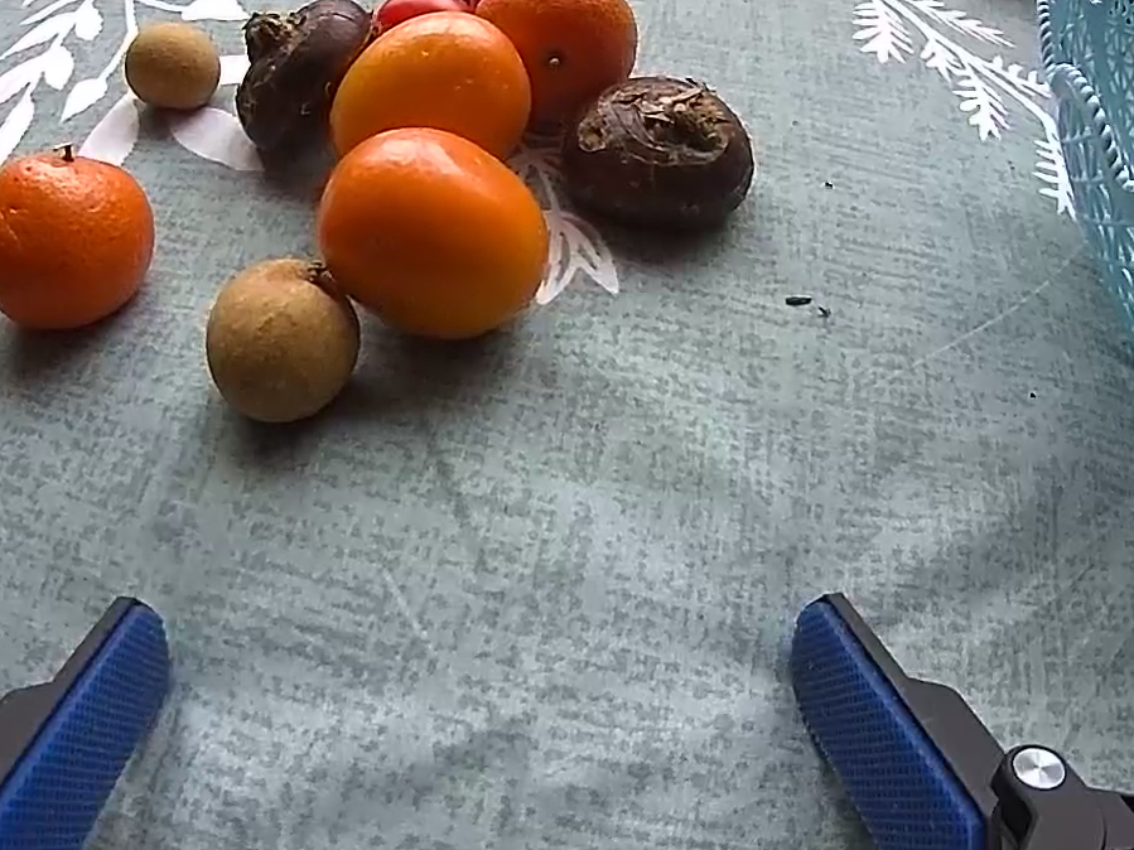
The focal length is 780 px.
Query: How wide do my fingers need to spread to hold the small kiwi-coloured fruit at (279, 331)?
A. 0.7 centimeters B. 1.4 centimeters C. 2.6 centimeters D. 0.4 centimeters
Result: C.
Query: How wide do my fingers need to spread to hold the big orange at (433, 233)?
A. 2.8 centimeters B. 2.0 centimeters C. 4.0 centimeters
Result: C.
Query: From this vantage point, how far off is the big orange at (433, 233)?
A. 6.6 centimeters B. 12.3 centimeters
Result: B.
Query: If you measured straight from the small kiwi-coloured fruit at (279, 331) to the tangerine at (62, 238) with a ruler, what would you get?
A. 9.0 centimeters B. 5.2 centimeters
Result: B.
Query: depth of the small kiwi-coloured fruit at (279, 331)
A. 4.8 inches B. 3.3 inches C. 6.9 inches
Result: A.
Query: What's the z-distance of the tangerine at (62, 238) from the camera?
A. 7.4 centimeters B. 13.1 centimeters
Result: B.
